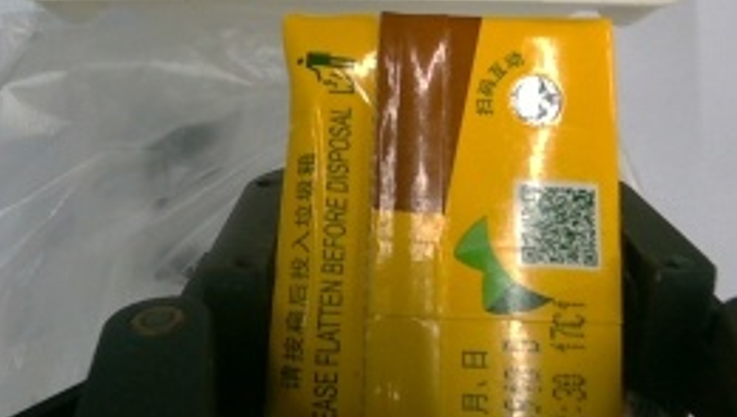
- Of the spot at (582, 126) and the spot at (639, 15), which one is farther from the camera?
- the spot at (639, 15)
- How far back from the lens is the yellow drink carton at (449, 268)?
- approximately 7.1 centimetres
- Is the spot at (372, 7) nearer the camera than the spot at (466, 236) is? Return a boolean.
- false
- which one is more distant the spot at (177, 185) or the spot at (350, 310)
- the spot at (177, 185)
